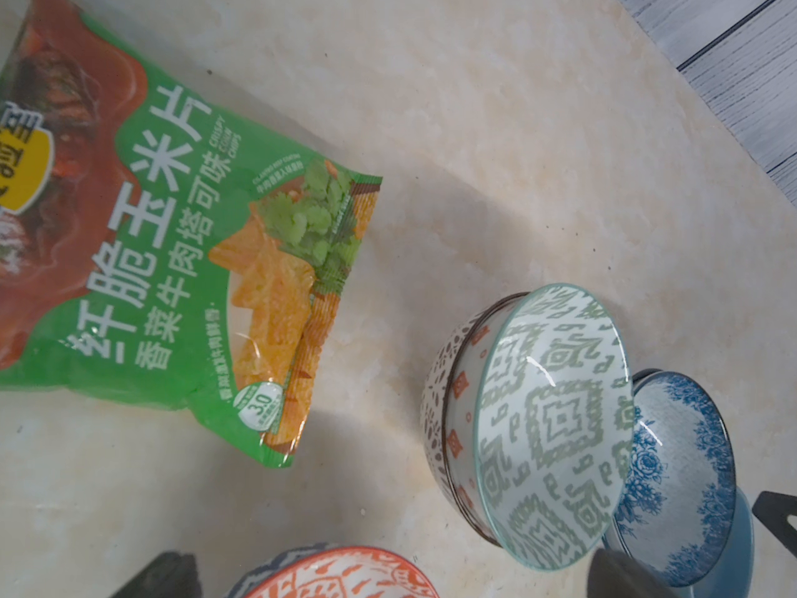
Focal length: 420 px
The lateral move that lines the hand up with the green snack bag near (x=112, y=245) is 8.3 centimetres left.
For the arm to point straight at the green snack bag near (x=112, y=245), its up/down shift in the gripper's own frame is 4.9 centimetres up.
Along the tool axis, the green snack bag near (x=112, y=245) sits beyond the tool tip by 6.6 centimetres.
